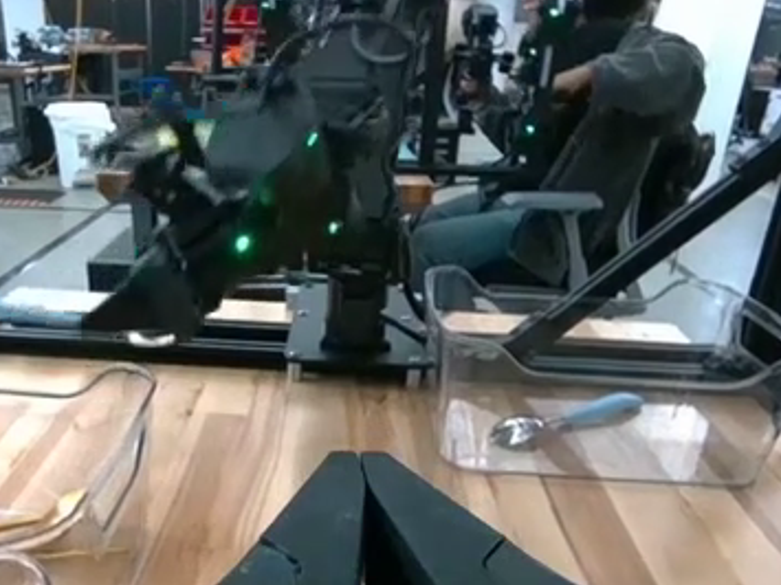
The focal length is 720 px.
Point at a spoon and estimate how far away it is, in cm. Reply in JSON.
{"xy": [520, 432], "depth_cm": 51.1}
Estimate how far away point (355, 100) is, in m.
0.488
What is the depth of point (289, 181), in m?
0.441
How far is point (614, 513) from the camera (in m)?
0.473
